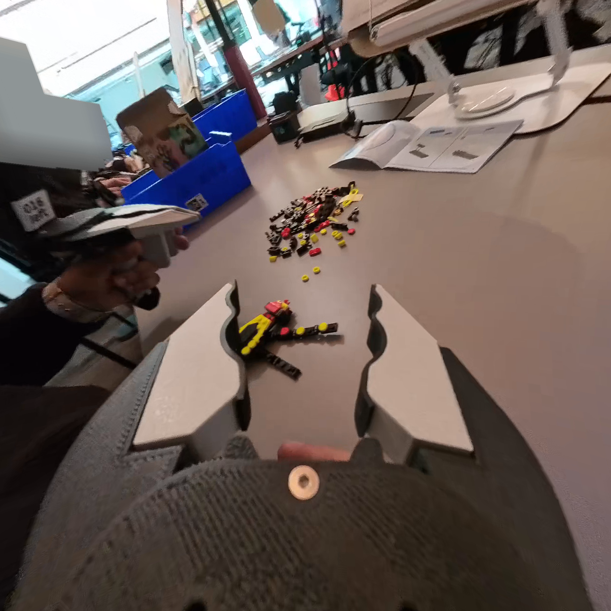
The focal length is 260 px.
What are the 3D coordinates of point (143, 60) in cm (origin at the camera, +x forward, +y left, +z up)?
(454.6, 287.5, 434.8)

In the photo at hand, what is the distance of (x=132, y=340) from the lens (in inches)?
69.03

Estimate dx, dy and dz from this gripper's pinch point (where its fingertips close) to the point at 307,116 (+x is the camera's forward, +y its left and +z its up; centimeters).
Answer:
(65.2, -0.5, 57.8)

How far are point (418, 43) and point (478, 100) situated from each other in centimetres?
12.3

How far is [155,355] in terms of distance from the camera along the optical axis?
0.084m

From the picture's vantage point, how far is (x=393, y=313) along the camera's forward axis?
10.5cm

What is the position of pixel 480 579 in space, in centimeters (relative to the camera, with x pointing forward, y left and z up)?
(3.9, -2.7, -4.2)

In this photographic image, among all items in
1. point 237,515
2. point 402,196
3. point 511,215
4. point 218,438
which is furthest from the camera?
point 402,196

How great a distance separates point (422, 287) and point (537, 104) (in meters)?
0.324

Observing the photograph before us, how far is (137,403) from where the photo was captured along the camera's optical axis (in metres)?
0.069

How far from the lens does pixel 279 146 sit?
71.0 cm

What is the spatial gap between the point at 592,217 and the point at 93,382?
7.199 feet

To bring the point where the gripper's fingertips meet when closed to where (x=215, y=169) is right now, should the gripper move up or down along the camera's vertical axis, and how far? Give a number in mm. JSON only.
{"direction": "up", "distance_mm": 273}

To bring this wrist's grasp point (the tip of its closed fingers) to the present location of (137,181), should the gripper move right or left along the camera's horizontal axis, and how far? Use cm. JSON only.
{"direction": "left", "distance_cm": 42.3}

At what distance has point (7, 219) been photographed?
0.243m

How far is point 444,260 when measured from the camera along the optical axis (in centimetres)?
23.6

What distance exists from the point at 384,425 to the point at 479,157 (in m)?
0.373

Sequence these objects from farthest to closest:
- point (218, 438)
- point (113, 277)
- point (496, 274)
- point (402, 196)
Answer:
point (402, 196), point (113, 277), point (496, 274), point (218, 438)

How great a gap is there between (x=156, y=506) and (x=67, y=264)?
35.4 centimetres

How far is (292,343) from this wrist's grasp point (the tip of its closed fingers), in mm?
105

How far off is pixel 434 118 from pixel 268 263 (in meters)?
0.372

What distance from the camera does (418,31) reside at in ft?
0.997

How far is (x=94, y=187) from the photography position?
0.933m

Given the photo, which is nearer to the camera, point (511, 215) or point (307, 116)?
point (511, 215)

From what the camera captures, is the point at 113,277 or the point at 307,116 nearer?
the point at 113,277

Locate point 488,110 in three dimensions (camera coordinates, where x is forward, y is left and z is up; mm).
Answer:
(359, -256, 273)
